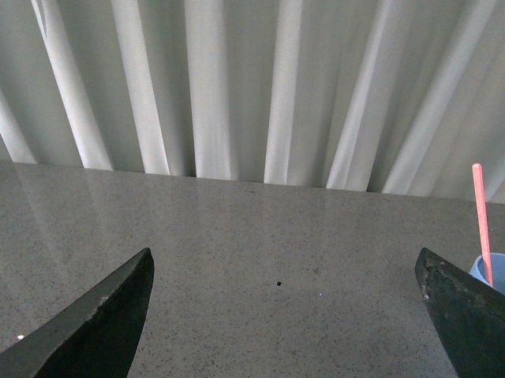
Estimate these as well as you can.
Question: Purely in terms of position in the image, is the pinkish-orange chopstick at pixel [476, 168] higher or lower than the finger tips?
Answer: The pinkish-orange chopstick at pixel [476, 168] is higher in the image.

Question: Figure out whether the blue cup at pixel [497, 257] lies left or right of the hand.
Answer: Right, that's it.

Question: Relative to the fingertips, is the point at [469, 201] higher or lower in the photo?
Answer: The point at [469, 201] is higher in the photo.

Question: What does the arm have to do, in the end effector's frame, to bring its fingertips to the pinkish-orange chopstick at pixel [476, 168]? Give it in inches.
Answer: Move the gripper 7.7 inches right, 2.1 inches down and 7.1 inches forward.

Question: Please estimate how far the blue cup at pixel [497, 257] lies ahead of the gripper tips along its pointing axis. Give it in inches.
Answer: 7.8 inches.

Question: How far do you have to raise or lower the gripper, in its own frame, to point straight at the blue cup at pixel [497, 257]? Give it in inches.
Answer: In gripper coordinates, the vertical correction needed to align with the blue cup at pixel [497, 257] is 7.0 inches down.

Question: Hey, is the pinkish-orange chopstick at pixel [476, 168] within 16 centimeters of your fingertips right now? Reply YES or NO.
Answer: NO

